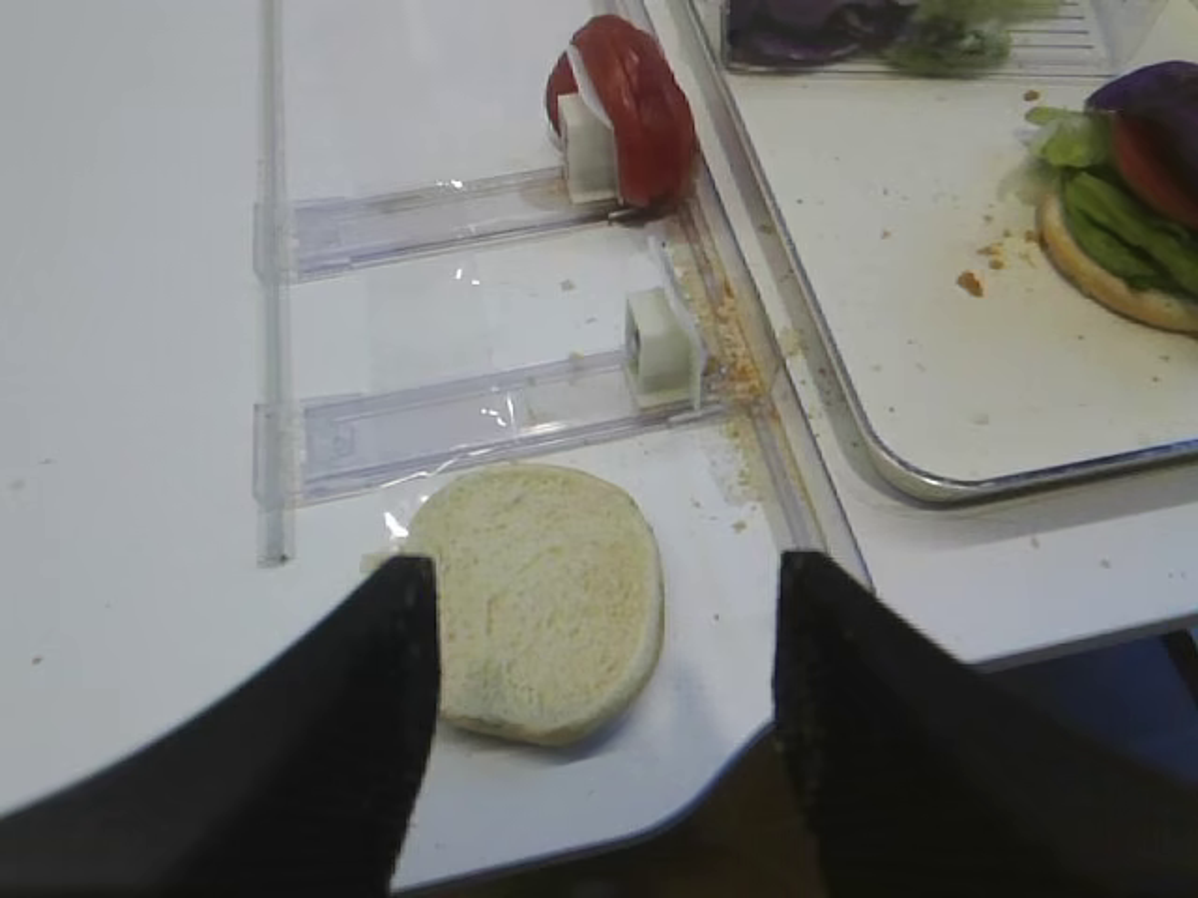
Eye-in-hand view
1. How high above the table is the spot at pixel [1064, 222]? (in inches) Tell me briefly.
Its height is 0.6 inches.
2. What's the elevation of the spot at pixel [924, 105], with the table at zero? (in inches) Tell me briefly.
Its height is 0.0 inches.
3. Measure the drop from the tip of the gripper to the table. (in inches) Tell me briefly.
I'd estimate 6.3 inches.
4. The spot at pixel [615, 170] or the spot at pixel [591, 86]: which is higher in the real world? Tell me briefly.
The spot at pixel [591, 86] is higher.
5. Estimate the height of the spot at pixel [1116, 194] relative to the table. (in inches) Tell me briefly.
It's 1.3 inches up.
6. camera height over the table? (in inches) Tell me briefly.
The camera is at 10.9 inches.
